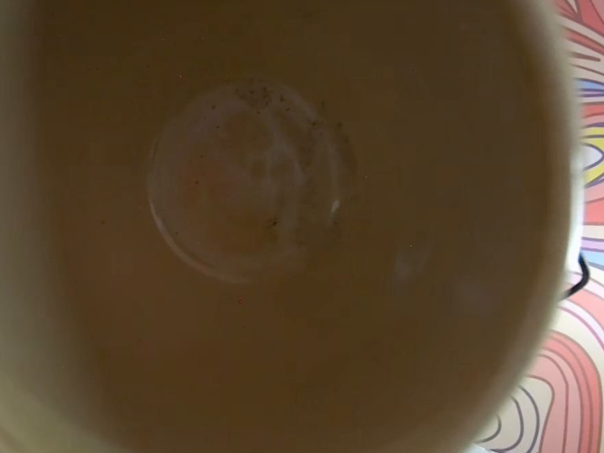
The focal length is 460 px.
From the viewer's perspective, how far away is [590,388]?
0.691 m

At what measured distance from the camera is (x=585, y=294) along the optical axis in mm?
702

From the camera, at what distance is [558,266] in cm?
6.6

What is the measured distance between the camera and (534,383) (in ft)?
2.254
